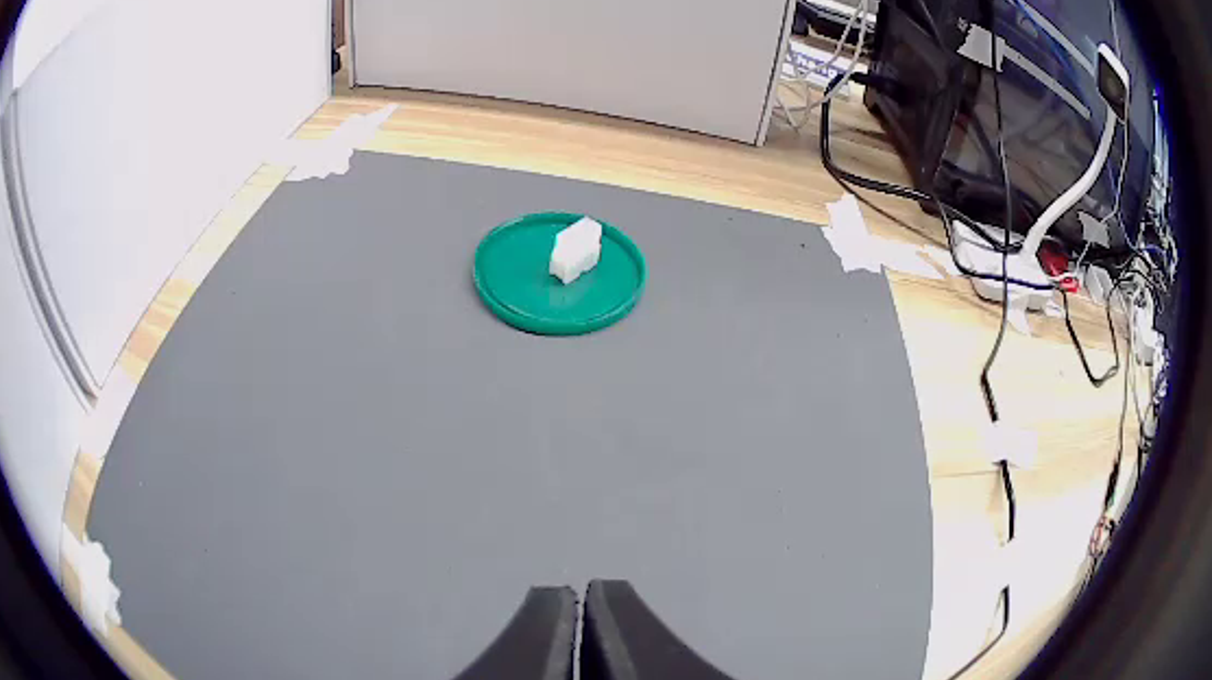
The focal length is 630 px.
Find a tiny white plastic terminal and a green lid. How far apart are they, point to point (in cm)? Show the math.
Tiny white plastic terminal: at (578, 243), depth ≈ 31.7 cm
Green lid: at (515, 286), depth ≈ 30.5 cm
Difference across the image ≈ 3.8 cm
Depth difference = 31.7 - 30.5 = 1.2 cm
Distance = √(difference across the image² + depth difference²) = √(3.8² + 1.2²) = 4.0 cm
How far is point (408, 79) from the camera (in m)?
0.469
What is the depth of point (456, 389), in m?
0.257
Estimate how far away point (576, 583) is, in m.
0.191
